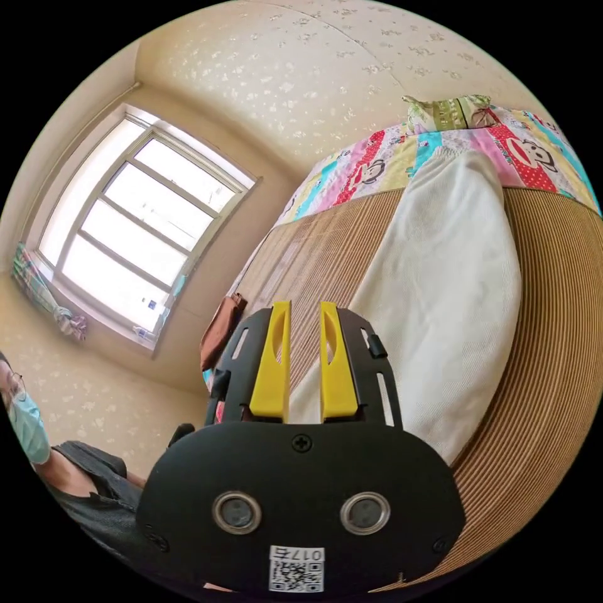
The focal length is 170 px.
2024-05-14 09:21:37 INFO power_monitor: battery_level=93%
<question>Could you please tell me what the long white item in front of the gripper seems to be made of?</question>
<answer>It seems to be made of soft woven or knitted fabric.</answer>
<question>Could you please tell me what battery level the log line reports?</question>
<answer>The log line reports a battery level of 93%.</answer>
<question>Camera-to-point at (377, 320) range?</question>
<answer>31.1 centimeters</answer>
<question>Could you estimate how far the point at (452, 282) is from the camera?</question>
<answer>22.0 centimeters</answer>
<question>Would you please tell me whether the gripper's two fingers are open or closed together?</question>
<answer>They are open.</answer>
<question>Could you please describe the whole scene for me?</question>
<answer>A black gripper with yellow fingers is held over a brown ribbed surface with a long white piece of fabric lying on it, and colorful patterned fabric runs along the far edge. A bright window is set in the patterned wall on the left. Part of a person wearing a light blue face mask and dark clothing is visible at the lower left.</answer>
